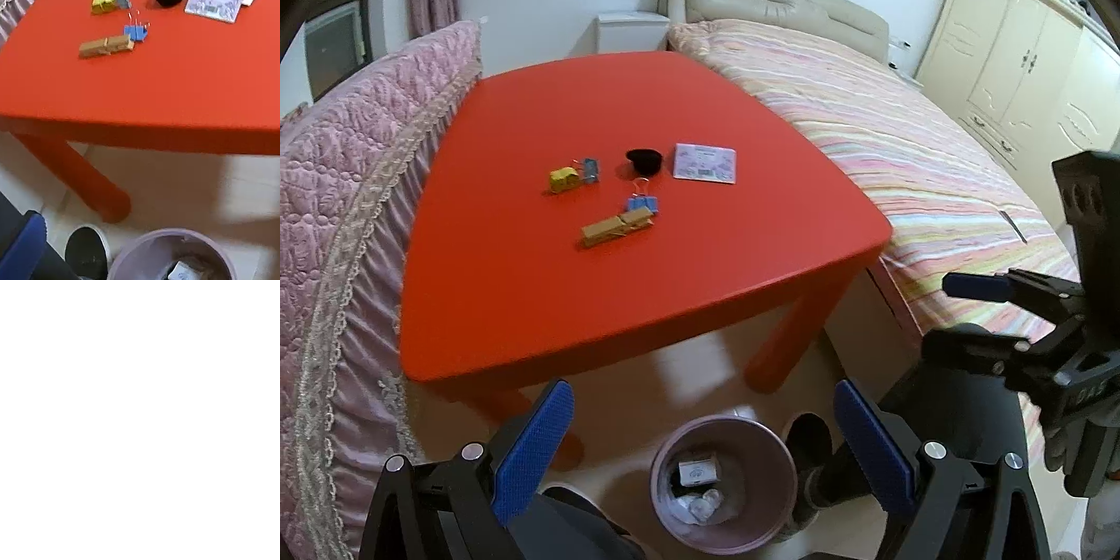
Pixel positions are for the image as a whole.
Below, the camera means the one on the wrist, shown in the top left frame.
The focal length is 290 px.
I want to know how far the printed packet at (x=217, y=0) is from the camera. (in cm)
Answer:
28.2 cm.
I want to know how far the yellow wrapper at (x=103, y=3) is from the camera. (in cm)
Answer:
34.4 cm.
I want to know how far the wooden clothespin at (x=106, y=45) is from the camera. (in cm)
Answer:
30.0 cm.
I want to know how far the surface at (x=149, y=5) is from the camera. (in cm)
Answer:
33.5 cm.
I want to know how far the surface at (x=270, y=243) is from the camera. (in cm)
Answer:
56.8 cm.
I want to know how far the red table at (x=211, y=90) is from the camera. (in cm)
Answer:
24.0 cm.
